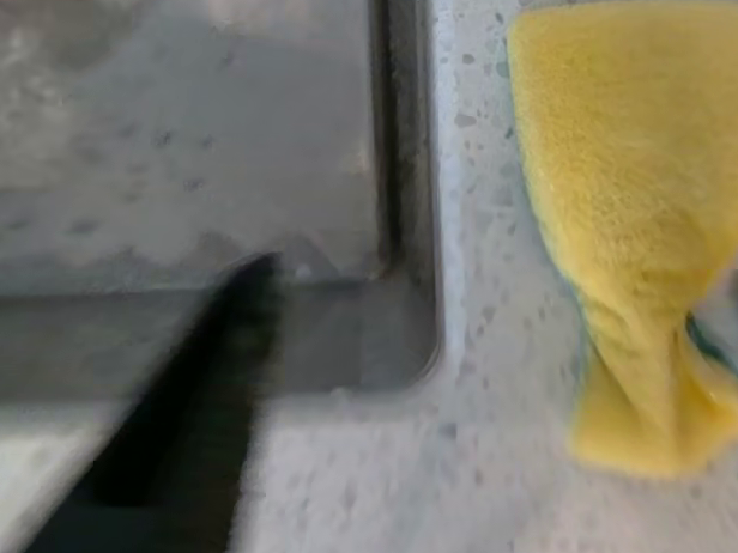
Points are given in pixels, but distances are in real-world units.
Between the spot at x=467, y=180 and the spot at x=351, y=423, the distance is 6.5 centimetres.
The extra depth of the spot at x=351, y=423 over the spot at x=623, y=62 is 2.6 centimetres.
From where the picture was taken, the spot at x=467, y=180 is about 18.3 centimetres away.
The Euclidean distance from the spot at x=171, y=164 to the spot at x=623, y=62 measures 29.6 centimetres.
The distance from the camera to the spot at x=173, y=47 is 41.3 centimetres.
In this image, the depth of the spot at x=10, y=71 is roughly 41.6 centimetres.
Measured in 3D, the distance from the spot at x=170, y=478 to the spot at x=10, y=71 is 39.2 centimetres.
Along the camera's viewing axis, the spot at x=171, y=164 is 41.4 centimetres out.
